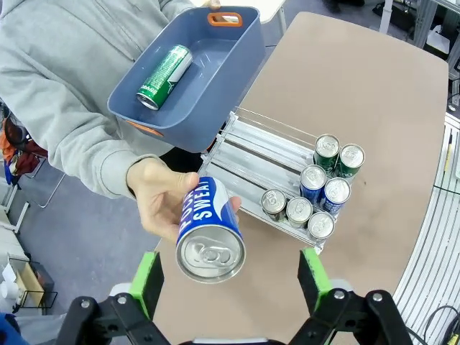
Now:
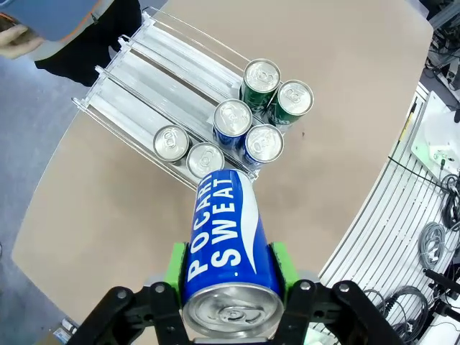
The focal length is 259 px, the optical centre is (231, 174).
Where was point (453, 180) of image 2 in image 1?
out of view
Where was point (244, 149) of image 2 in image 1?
[324, 198]
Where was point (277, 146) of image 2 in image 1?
[346, 190]
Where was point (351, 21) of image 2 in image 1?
[381, 84]
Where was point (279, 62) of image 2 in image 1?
[336, 133]
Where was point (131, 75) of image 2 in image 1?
[229, 159]
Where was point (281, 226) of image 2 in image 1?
[360, 257]
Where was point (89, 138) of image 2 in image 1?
hidden
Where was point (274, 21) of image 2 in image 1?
[325, 101]
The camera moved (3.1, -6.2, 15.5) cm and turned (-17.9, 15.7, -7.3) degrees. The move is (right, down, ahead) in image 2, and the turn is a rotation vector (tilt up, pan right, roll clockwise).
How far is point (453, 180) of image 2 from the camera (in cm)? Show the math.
Same point in image 1: out of view, so can't triangulate
Estimated depth ≈ 61.2 cm
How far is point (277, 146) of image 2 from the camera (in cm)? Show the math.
Same point in image 1: (346, 190)
Lens distortion: too large to triangulate
Estimated depth ≈ 33.7 cm
